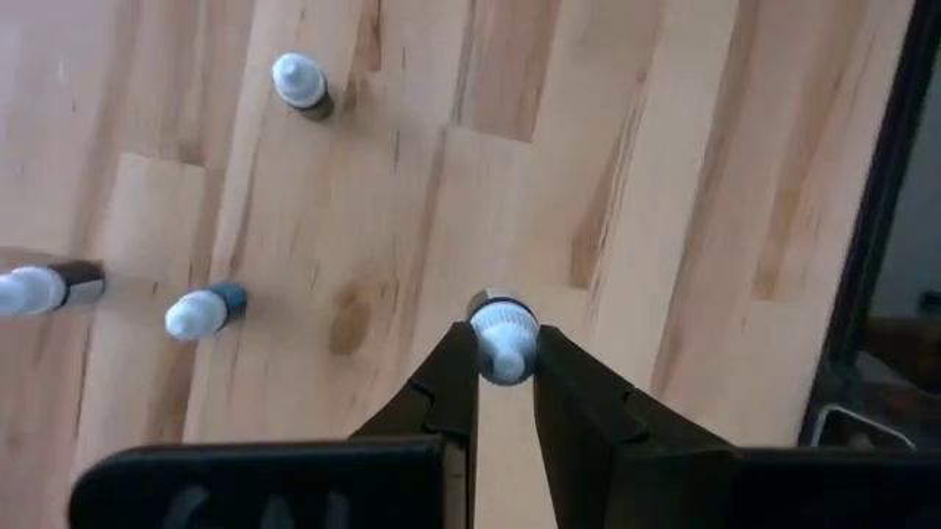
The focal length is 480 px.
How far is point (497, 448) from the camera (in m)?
0.240
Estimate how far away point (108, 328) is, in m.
0.210
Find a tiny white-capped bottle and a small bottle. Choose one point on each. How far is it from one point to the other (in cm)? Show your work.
Tiny white-capped bottle: at (299, 78), depth ≈ 17.2 cm
Small bottle: at (203, 310), depth ≈ 18.1 cm
Gap in the image plane ≈ 9.4 cm
Depth gap = 18.1 - 17.2 = 0.9 cm
Total distance = √(gap in the image plane² + depth gap²) = √(9.4² + 0.9²) = 9.4 cm
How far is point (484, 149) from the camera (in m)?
0.224
